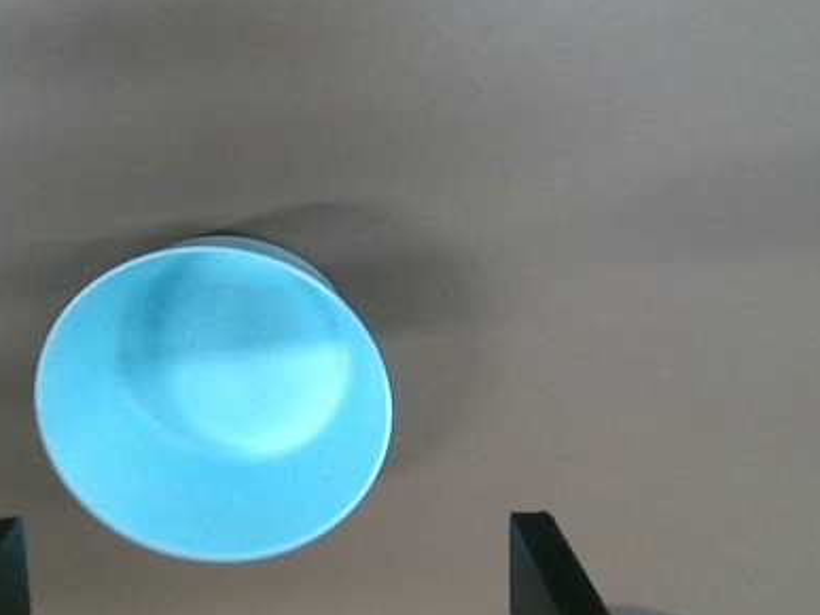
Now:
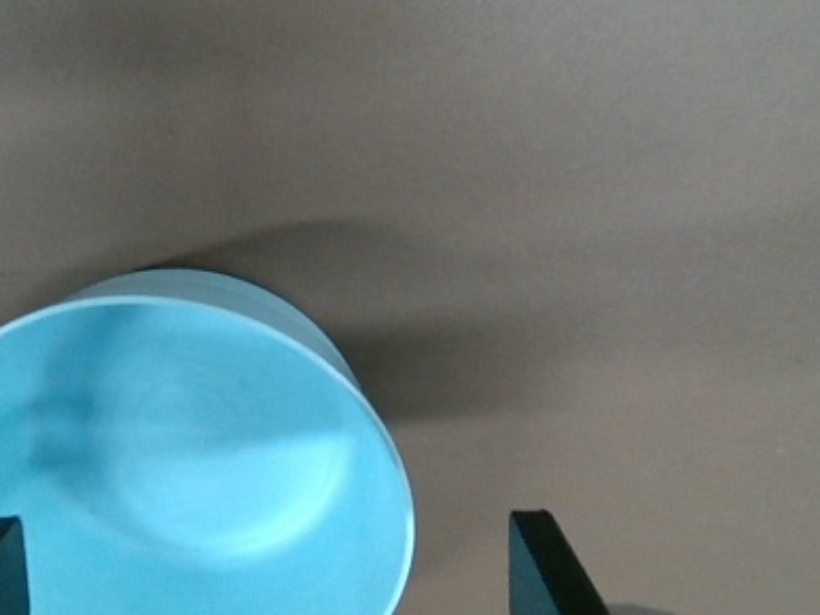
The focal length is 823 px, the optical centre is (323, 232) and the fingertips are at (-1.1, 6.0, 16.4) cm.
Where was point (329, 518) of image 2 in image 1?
[331, 425]
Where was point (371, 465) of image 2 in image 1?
[363, 379]
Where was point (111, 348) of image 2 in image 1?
[173, 294]
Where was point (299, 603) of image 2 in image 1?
[307, 481]
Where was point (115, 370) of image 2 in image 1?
[176, 310]
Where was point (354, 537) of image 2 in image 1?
[349, 435]
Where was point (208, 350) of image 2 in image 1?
[244, 296]
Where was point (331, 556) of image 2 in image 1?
[332, 449]
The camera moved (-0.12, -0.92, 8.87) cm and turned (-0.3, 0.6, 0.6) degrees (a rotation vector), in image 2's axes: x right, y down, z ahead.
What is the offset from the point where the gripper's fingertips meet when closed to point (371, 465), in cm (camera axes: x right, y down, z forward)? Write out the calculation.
Match in image 1: (363, 379)
Lens distortion: small
Corrected for the turn = (363, 379) rotated by (0.3, -0.6, -0.6) degrees = (356, 374)
Shift in y = 374 - 465 = -91 px
Pixels from centre = 374 - 232 = 142 px
Depth = (focal length · move down - pixels from centre · move ahead) / shift = (823 · (-0.92) - 142 · 8.87) / (-91) = (-757.16 - 1259.54) / (-91) = -2016.7 / (-91) = 22.2 cm
Right of the camera = (x - centre x) · depth / focal length = (371 - 323) · 22.2 / 823 = 1.3 cm
Down from the camera = (y - centre y) · depth / focal length = (465 - 232) · 22.2 / 823 = 6.3 cm
From the fingertips = (right, down, depth) - fingertips = (1.3, 6.3, 22.2) - (-1.1, 6.0, 16.4) = (2.4, 0.3, 5.8) cm
Between the fingers? no
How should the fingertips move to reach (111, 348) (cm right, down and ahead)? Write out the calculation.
Match in image 1: (173, 294)
Lens distortion: small
Corrected for the turn = (173, 294) rotated by (0.3, -0.6, -0.6) degrees = (165, 291)
Shift in y = 291 - 348 = -57 px
Pixels from centre = 291 - 232 = 59 px
Depth = (focal length · move down - pixels from centre · move ahead) / shift = (823 · (-0.92) - 59 · 8.87) / (-57) = (-757.16 - 523.33) / (-57) = -1280.49 / (-57) = 22.5 cm
Right of the camera = (x - centre x) · depth / focal length = (111 - 323) · 22.5 / 823 = -5.8 cm
Down from the camera = (y - centre y) · depth / focal length = (348 - 232) · 22.5 / 823 = 3.2 cm
From the fingertips = (right, down, depth) - fingertips = (-5.8, 3.2, 22.5) - (-1.1, 6.0, 16.4) = (-4.7, -2.8, 6.1) cm
Between the fingers? no
